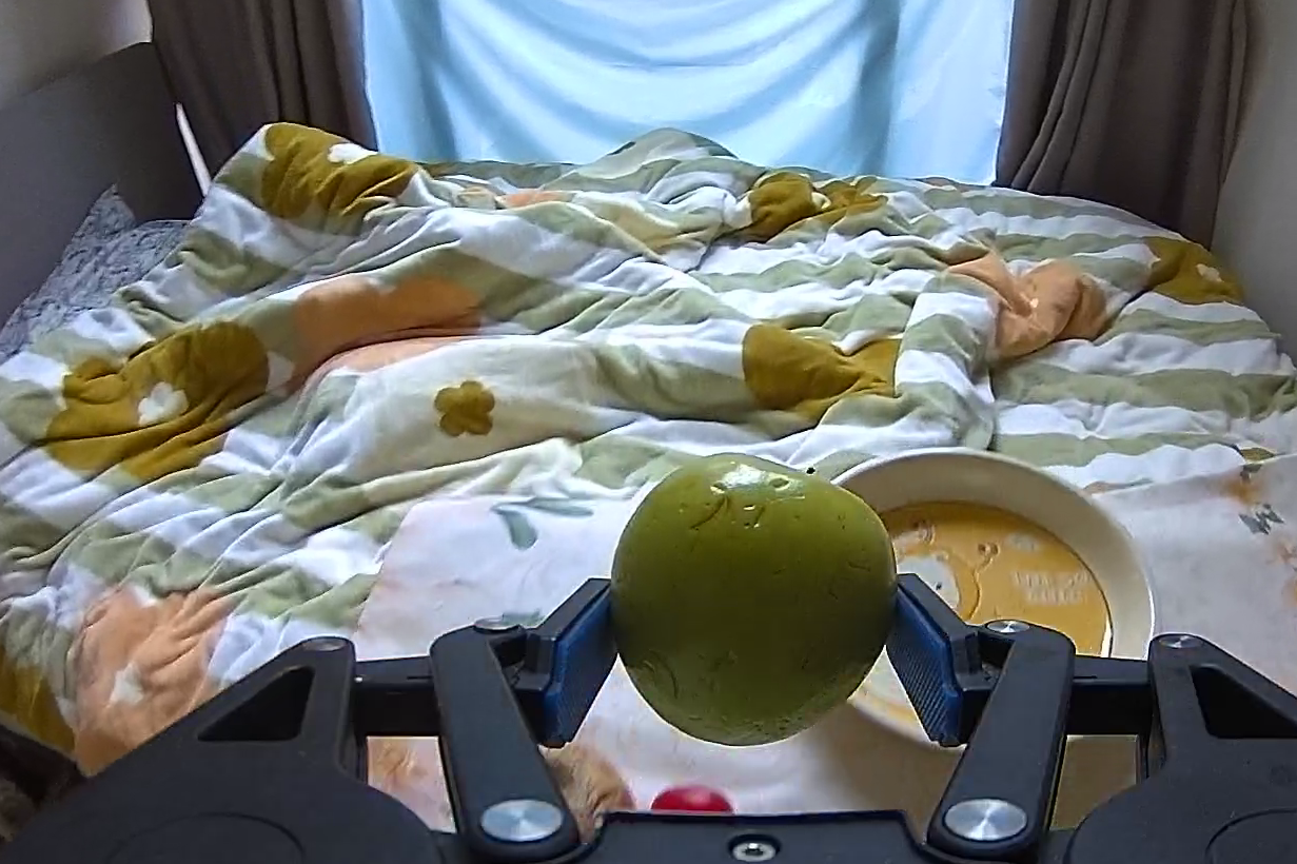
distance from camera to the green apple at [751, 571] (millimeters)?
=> 120 mm.
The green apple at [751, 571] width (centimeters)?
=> 4.7 cm.
